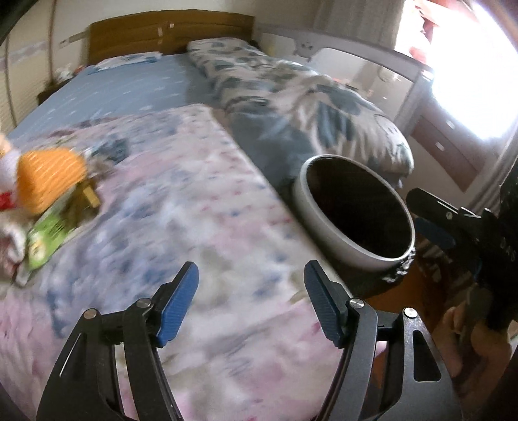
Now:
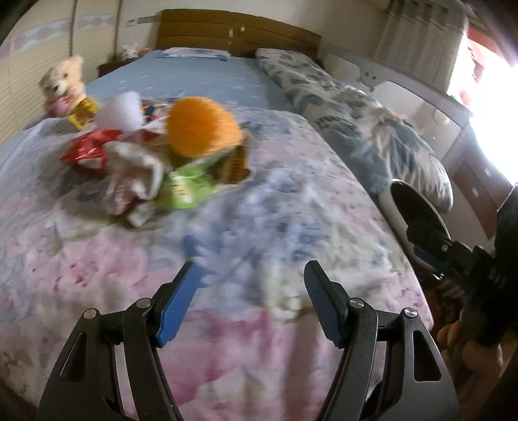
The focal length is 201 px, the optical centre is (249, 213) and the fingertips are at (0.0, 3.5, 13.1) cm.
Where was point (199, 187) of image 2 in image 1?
[52, 239]
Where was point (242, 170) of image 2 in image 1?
[86, 208]
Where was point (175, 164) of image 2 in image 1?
[33, 221]
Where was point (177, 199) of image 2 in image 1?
[32, 259]
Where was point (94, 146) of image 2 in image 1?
out of view
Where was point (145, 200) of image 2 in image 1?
[19, 263]
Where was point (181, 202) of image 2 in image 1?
[35, 261]
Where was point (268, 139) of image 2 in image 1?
[143, 150]
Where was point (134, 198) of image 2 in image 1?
[12, 263]
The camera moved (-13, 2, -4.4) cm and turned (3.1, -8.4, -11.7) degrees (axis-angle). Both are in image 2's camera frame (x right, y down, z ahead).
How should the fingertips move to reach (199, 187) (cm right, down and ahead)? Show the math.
Same point in image 1: (52, 239)
Lens distortion: too large to triangulate
Depth ≈ 19.6 cm
Right of the camera ≈ -5.1 cm
Down from the camera ≈ -2.5 cm
Offset = (right, down, depth) - fingertips = (-5.1, -2.5, 19.6) - (0.0, 3.5, 13.1) = (-5.1, -6.0, 6.5) cm
Between the fingers? no
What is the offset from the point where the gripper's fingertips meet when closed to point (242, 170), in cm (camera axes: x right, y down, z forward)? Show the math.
Same point in image 1: (86, 208)
Lens distortion: too large to triangulate
Depth ≈ 21.0 cm
Right of the camera = (x - centre x) · depth / focal length = (242 - 249) · 21.0 / 201 = -0.7 cm
Down from the camera = (y - centre y) · depth / focal length = (170 - 213) · 21.0 / 201 = -4.5 cm
Offset = (right, down, depth) - fingertips = (-0.7, -4.5, 21.0) - (0.0, 3.5, 13.1) = (-0.7, -8.0, 7.9) cm
Between the fingers? no
